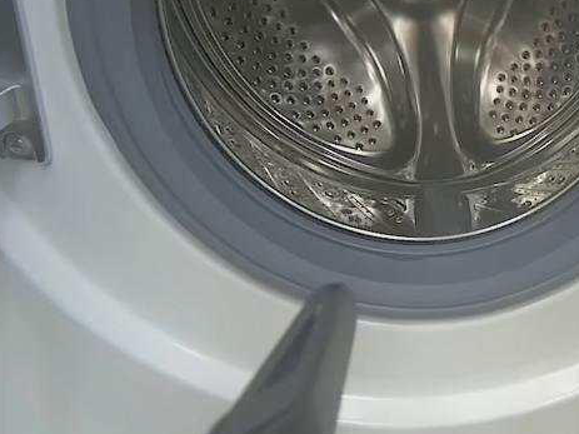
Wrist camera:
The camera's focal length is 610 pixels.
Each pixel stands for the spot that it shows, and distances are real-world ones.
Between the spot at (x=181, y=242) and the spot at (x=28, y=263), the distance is 7.9 centimeters.
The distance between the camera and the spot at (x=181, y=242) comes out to 38.8 centimeters.
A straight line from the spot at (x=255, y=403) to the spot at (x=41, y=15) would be 29.5 centimeters long.
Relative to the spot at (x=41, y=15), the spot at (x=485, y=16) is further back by 28.1 centimeters.
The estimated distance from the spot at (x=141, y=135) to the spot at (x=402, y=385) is 22.4 centimeters.
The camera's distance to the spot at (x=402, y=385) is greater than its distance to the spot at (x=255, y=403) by 33.3 centimeters.
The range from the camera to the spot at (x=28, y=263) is 39.1 centimeters.
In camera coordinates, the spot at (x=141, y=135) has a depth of 35.7 centimeters.
